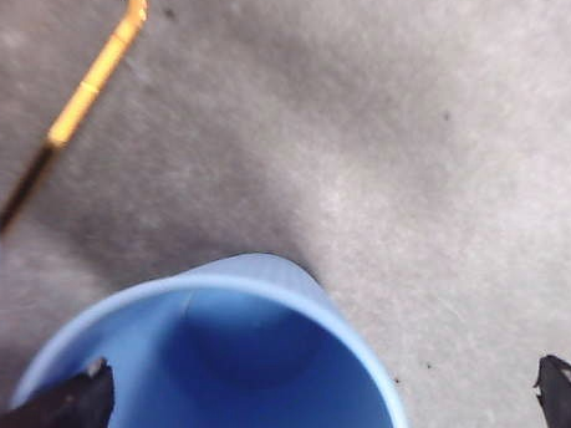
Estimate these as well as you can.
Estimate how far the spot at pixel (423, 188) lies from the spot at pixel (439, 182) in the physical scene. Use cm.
~0.7cm
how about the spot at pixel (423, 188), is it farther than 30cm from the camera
nope
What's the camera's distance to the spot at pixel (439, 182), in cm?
~21.7cm
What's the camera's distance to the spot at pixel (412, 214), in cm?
~21.9cm
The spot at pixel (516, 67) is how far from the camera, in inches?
~8.3in
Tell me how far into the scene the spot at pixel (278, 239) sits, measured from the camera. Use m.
~0.223m
